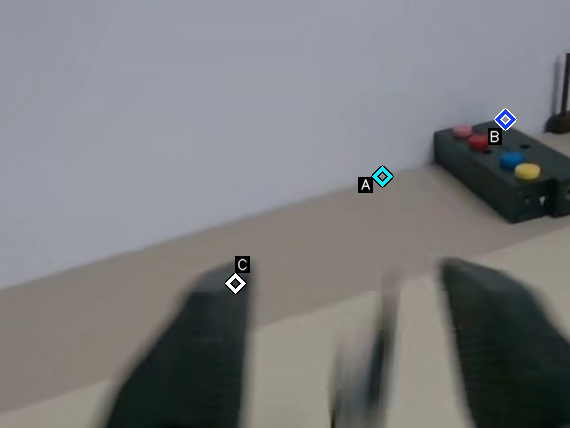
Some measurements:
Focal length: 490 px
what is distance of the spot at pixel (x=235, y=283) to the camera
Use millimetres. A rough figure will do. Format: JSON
{"value_mm": 88}
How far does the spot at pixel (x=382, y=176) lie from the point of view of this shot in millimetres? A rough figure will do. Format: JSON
{"value_mm": 579}
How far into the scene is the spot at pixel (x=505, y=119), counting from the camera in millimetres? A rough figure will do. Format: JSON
{"value_mm": 598}
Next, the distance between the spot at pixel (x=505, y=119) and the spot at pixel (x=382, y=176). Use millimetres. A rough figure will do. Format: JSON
{"value_mm": 173}
